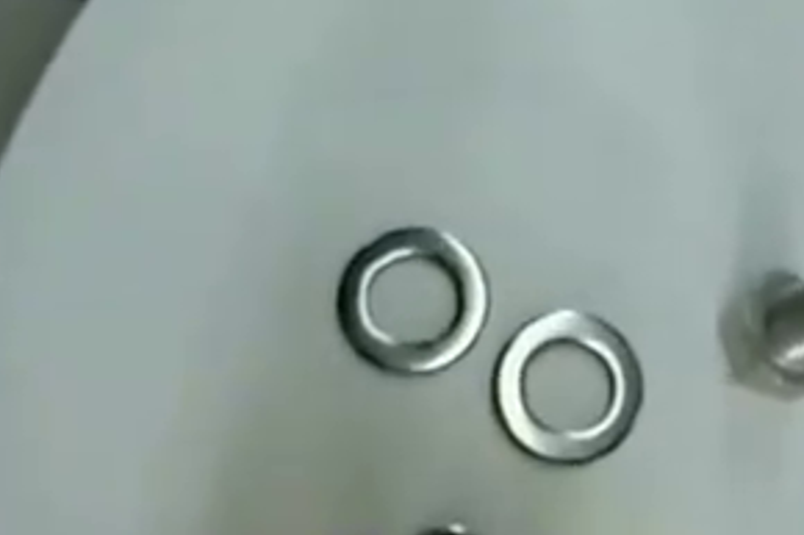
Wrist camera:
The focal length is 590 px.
**Question:** To pick up the small washer at pixel <555, 328>, how wide is it across?
**Answer:** About 3.4 cm.

